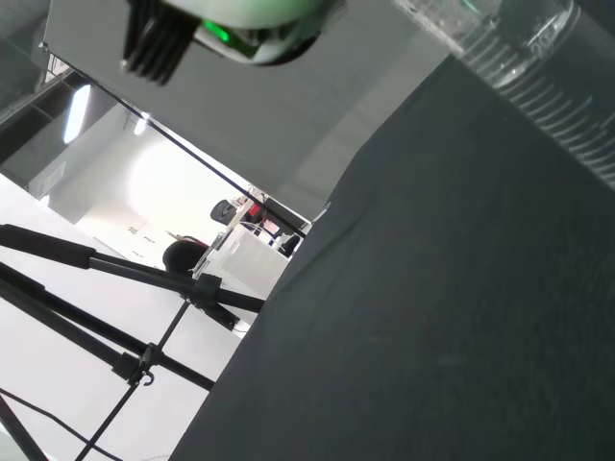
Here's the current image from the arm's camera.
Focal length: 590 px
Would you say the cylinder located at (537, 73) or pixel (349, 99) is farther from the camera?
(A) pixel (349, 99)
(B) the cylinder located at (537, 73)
A
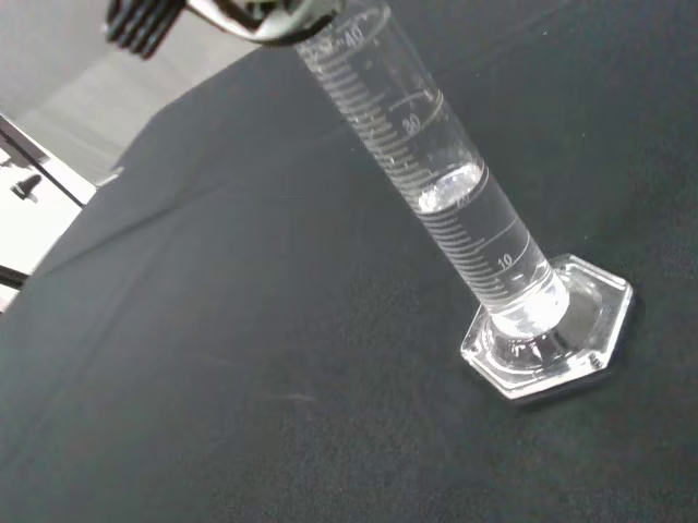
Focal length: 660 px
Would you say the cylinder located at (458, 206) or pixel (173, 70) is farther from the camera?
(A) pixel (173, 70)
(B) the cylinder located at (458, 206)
A
